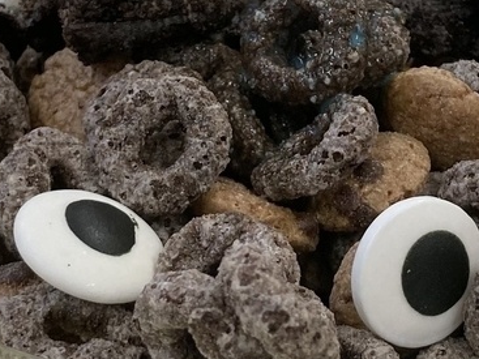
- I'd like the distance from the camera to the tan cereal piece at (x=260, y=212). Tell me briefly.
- Depth: 21.2cm.
